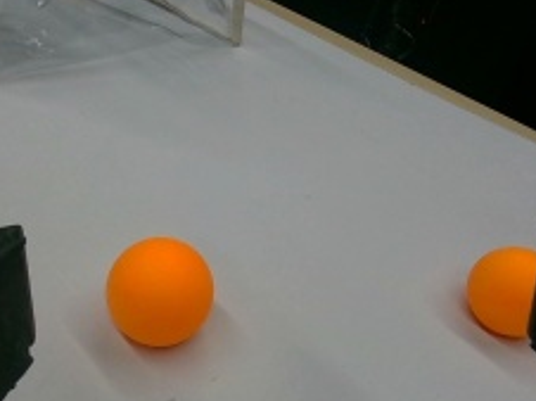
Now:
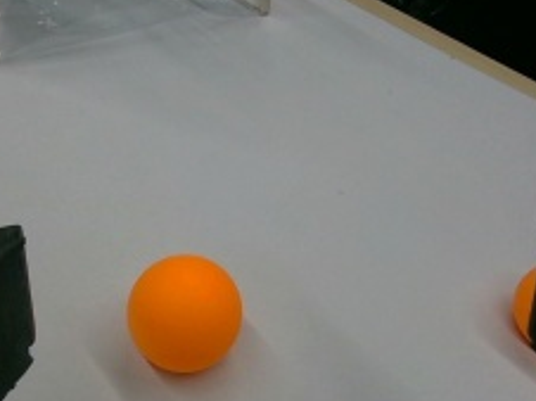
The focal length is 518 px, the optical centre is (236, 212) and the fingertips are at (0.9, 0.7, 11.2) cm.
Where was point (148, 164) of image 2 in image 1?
[127, 171]
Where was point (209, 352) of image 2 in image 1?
[183, 328]
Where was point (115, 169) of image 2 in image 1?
[96, 174]
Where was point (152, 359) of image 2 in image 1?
[129, 334]
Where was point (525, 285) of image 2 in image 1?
[478, 276]
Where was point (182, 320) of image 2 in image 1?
[158, 294]
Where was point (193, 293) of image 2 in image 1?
[169, 273]
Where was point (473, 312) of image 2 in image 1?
[430, 299]
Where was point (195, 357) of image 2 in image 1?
[169, 332]
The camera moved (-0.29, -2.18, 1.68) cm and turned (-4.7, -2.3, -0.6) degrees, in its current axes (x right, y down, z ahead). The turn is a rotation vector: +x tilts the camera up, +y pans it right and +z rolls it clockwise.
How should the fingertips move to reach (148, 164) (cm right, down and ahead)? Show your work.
Match in image 1: (127, 171)
Lens distortion: small
Without the rotation = (127, 171) rotated by (4.7, 2.3, 0.6) degrees = (148, 127)
Shift in y = 127 − 164 = -37 px
Pixels from centre = 127 − 212 = -85 px
Depth = (focal length × move down − pixels from centre × move ahead) / shift = (518 × (-2.18) − (-85) × 1.68) / (-37) = (-1129.24 − (-142.8)) / (-37) = -986.44 / (-37) = 26.7 cm
Right of the camera = (x − centre x) × depth / focal length = (148 − 236) × 26.7 / 518 = -4.5 cm
Down from the camera = (y − centre y) × depth / focal length = (164 − 212) × 26.7 / 518 = -2.5 cm
From the fingertips = (right, down, depth) − fingertips = (-4.5, -2.5, 26.7) − (0.9, 0.7, 11.2) = (-5.4, -3.2, 15.5) cm
Would the fingertips close on that exact spot? no
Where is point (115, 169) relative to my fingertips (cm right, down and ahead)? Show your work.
Match in image 1: (96, 174)
Lens distortion: small
Without the rotation = (96, 174) rotated by (4.7, 2.3, 0.6) degrees = (118, 130)
Shift in y = 130 − 169 = -39 px
Pixels from centre = 130 − 212 = -82 px
Depth = (focal length × move down − pixels from centre × move ahead) / shift = (518 × (-2.18) − (-82) × 1.68) / (-39) = (-1129.24 − (-137.76)) / (-39) = -991.48 / (-39) = 25.4 cm
Right of the camera = (x − centre x) × depth / focal length = (115 − 236) × 25.4 / 518 = -5.9 cm
Down from the camera = (y − centre y) × depth / focal length = (169 − 212) × 25.4 / 518 = -2.1 cm
From the fingertips = (right, down, depth) − fingertips = (-5.9, -2.1, 25.4) − (0.9, 0.7, 11.2) = (-6.8, -2.8, 14.2) cm
Would the fingertips close on that exact spot? no
